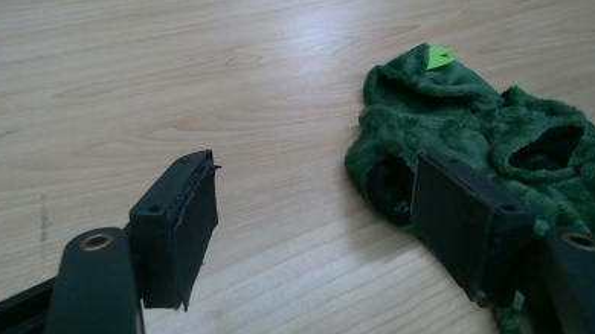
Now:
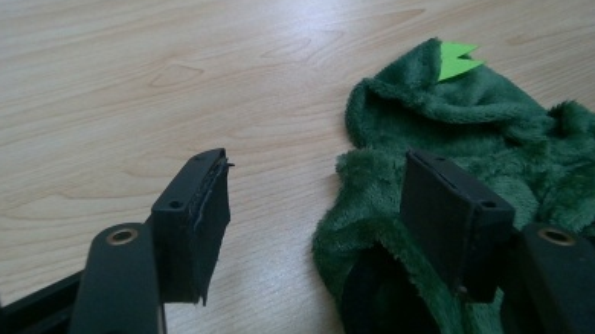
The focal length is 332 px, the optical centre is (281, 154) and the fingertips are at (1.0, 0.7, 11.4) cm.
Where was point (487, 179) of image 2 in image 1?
[457, 130]
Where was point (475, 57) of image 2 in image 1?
[451, 55]
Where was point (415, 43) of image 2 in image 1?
[412, 46]
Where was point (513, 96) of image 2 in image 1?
[477, 82]
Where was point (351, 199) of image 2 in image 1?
[370, 134]
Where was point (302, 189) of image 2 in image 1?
[336, 133]
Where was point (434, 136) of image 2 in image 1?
[423, 106]
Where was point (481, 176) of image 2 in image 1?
[453, 127]
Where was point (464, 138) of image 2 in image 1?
[443, 107]
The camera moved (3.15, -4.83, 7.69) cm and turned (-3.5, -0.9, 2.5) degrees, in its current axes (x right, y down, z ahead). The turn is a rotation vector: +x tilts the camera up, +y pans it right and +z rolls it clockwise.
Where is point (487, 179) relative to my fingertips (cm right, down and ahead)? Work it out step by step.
In image 1: (457, 130)
Lens distortion: small
Corrected for the turn = (457, 130) rotated by (3.5, 0.9, -2.5) degrees = (463, 101)
Disparity in y = 101 - 179 = -78 px
Pixels from centre = 101 - 154 = -53 px
Depth = (focal length * move down - pixels from centre * move ahead) / disparity = (332 * (-4.83) - (-53) * 7.69) / (-78) = (-1603.56 - (-407.57)) / (-78) = -1195.99 / (-78) = 15.3 cm
Right of the camera = (x - centre x) * depth / focal length = (487 - 281) * 15.3 / 332 = 9.5 cm
Down from the camera = (y - centre y) * depth / focal length = (179 - 154) * 15.3 / 332 = 1.2 cm
From the fingertips = (right, down, depth) - fingertips = (9.5, 1.2, 15.3) - (1.0, 0.7, 11.4) = (8.5, 0.5, 3.9) cm
Between the fingers? no
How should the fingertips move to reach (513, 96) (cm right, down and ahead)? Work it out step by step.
In image 1: (477, 82)
Lens distortion: small
Corrected for the turn = (477, 82) rotated by (3.5, 0.9, -2.5) degrees = (483, 51)
Disparity in y = 51 - 96 = -45 px
Pixels from centre = 51 - 154 = -103 px
Depth = (focal length * move down - pixels from centre * move ahead) / disparity = (332 * (-4.83) - (-103) * 7.69) / (-45) = (-1603.56 - (-792.07)) / (-45) = -811.49 / (-45) = 18.0 cm
Right of the camera = (x - centre x) * depth / focal length = (513 - 281) * 18.0 / 332 = 12.6 cm
Down from the camera = (y - centre y) * depth / focal length = (96 - 154) * 18.0 / 332 = -3.1 cm
From the fingertips = (right, down, depth) - fingertips = (12.6, -3.1, 18.0) - (1.0, 0.7, 11.4) = (11.6, -3.8, 6.6) cm
Between the fingers? no
